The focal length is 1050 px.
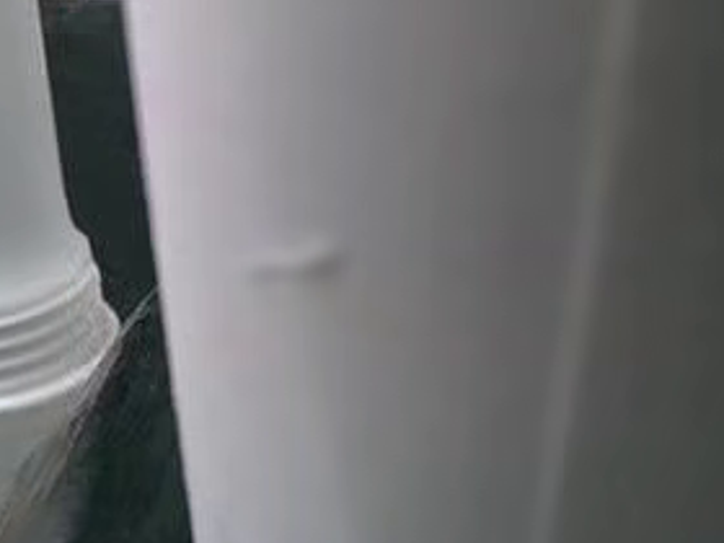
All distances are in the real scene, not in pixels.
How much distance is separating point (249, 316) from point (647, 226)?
0.075 ft

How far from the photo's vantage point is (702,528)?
59 mm

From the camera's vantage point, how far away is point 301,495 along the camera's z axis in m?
0.063

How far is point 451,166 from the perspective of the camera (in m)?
0.050

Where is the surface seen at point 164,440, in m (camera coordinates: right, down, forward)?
(-0.014, 0.012, 0.074)

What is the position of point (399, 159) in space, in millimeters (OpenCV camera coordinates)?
(2, -6, 51)

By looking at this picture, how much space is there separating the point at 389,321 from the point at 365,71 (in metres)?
0.014

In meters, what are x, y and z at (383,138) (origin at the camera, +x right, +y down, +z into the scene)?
(0.001, -0.007, 0.050)

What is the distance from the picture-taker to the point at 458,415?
0.188 ft

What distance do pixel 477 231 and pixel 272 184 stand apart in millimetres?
11

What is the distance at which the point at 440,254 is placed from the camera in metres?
0.053

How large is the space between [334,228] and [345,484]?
16 mm

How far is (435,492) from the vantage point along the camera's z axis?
60 millimetres

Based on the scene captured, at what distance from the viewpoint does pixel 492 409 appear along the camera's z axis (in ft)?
0.186

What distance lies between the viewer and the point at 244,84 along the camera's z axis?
53 mm

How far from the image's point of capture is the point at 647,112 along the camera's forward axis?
0.047 m

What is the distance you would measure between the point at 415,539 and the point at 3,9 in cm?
19.6
